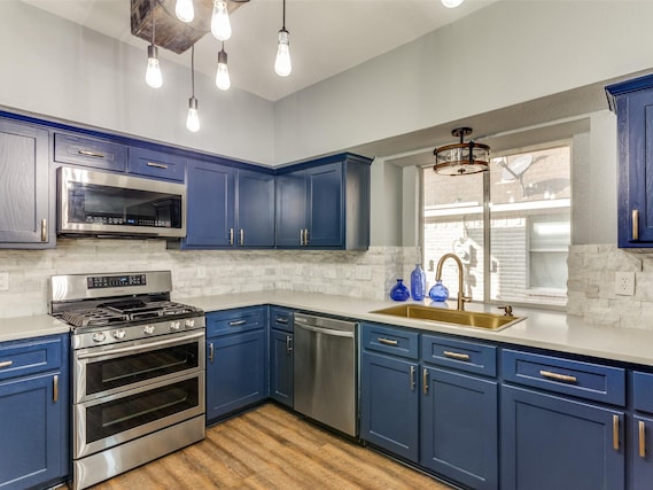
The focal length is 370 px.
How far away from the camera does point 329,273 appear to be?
11.8 ft

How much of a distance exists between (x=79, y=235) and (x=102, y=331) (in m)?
0.71

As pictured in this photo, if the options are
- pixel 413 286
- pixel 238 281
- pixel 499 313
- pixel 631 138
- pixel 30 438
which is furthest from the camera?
pixel 238 281

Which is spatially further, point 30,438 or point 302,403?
point 302,403

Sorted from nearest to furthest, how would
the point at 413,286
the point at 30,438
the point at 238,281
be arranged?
1. the point at 30,438
2. the point at 413,286
3. the point at 238,281

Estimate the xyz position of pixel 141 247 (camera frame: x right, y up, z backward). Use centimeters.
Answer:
(-149, -2, -304)

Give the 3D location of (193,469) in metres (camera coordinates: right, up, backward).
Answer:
(-0.82, -1.39, -2.32)

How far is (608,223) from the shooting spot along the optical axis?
2048mm

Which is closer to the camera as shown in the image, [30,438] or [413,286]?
[30,438]

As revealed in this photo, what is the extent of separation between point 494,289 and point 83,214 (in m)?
3.01

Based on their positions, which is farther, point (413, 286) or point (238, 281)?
point (238, 281)

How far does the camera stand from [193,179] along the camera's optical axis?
3079 mm

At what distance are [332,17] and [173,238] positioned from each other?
200 cm

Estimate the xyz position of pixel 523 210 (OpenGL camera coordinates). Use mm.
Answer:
(1517, 265, -2777)

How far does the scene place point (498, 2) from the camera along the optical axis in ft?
6.88

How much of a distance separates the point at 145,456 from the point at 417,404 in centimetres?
173

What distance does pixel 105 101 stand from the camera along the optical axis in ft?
8.50

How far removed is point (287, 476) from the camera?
7.29ft

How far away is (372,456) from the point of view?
242cm

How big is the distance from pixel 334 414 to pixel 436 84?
2.38 meters

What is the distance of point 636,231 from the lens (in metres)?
1.69

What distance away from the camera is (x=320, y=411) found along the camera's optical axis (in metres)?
2.74

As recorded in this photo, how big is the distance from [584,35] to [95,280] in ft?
11.0
